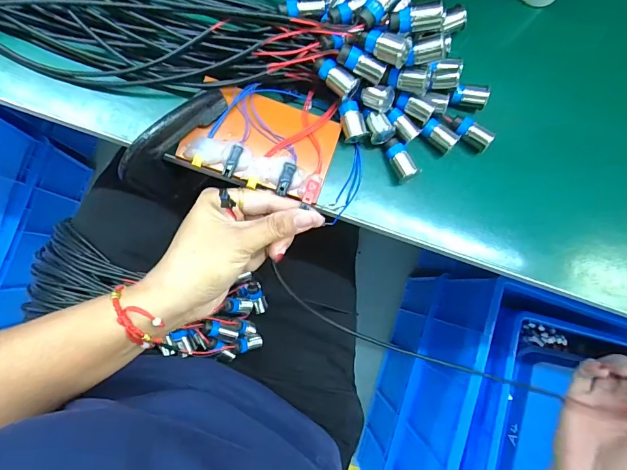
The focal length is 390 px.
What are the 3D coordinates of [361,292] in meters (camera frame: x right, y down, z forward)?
(0.133, 0.160, 1.093)

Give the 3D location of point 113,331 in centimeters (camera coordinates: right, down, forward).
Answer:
(-14.1, 6.9, 27.9)

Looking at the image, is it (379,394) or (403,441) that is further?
(379,394)

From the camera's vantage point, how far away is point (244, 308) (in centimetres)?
45.1

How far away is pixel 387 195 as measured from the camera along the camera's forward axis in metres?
0.33

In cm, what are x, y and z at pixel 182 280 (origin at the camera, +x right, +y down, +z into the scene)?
(-9.2, 3.2, 27.7)

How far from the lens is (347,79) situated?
0.29 meters

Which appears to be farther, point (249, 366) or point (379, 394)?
point (379, 394)

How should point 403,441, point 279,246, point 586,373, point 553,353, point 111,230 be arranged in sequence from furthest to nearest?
point 403,441 > point 553,353 > point 111,230 > point 586,373 > point 279,246

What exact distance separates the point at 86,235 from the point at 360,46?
0.34 meters

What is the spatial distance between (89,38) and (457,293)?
2.305ft

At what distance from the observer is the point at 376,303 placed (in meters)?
1.08

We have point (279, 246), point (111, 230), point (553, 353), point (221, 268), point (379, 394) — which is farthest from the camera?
point (379, 394)

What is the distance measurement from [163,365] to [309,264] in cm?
21.3

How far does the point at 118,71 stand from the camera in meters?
0.30

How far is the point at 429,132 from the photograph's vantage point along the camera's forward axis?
32.7 cm

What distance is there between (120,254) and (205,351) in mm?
139

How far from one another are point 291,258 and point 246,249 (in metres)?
0.22

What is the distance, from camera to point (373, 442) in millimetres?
930

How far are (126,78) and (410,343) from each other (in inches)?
31.03

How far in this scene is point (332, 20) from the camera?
291 millimetres

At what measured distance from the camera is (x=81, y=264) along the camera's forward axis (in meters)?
0.41

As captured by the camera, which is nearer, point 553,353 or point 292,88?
point 292,88
